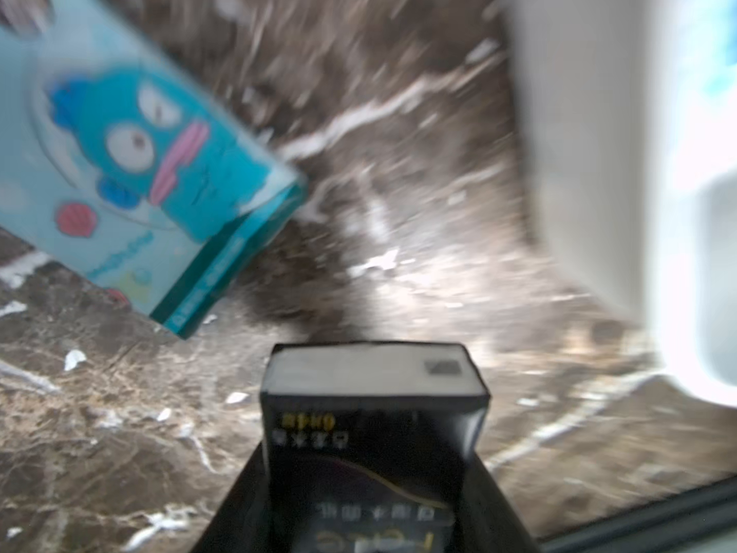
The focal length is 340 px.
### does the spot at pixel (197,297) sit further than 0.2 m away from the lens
Nope.

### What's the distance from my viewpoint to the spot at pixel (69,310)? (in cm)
11.4

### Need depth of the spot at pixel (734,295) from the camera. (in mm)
128

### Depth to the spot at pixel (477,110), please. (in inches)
4.7

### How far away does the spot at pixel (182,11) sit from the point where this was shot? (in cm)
9.2

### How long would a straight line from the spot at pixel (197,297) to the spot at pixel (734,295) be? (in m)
0.186

